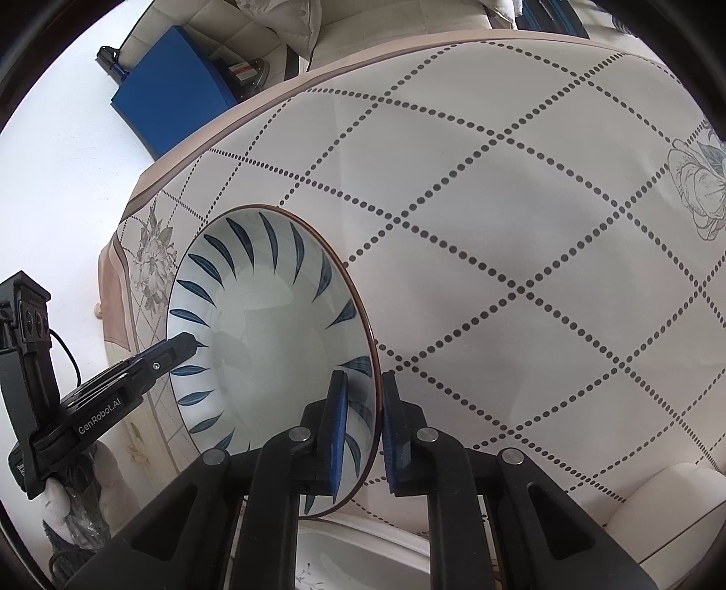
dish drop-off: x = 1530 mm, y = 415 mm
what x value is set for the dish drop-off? The dish drop-off x is set to 1530 mm.
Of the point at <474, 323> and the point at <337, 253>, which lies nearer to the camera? The point at <474, 323>
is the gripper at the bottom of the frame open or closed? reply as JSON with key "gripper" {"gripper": "closed"}
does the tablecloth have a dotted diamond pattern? Yes, dotted lines cross to form diamonds on the tablecloth.
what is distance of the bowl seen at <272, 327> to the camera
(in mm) Approx. 155mm
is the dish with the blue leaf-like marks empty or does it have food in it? It's empty.
